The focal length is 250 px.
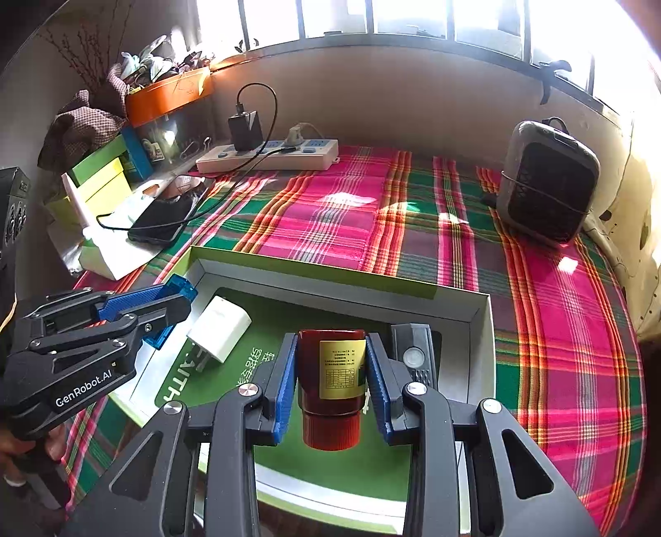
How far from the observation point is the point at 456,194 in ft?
0.959

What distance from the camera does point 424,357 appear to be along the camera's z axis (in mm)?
134

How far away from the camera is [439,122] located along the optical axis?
0.350 m

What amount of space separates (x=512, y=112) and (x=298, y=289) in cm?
44.2

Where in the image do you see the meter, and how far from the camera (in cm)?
(180, 285), 15.8 cm

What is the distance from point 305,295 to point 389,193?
18.2cm

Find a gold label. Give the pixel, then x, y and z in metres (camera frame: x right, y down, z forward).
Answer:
(331, 384), at (0.001, 0.043, 0.095)

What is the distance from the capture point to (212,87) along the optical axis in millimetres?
433

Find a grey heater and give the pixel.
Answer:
(550,182)

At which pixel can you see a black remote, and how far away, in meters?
(415, 351), 0.137 meters

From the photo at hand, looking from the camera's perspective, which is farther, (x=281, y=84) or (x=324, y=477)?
(x=281, y=84)

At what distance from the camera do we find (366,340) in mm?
106

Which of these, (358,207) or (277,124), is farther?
(277,124)

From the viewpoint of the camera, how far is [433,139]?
375 mm

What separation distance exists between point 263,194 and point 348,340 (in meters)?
0.267

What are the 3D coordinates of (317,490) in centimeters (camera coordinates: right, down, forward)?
(-0.6, 12.0, 10.6)

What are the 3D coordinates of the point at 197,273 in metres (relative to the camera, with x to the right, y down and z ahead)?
(-0.121, -0.003, 0.212)

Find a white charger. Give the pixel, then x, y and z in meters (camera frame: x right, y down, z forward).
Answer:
(219,329), at (-0.074, 0.035, 0.160)

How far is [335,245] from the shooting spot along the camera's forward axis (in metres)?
0.237

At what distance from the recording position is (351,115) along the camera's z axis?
16.02 inches

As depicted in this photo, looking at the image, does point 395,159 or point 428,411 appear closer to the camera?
point 428,411

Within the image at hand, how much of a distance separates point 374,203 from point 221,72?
20.34 inches
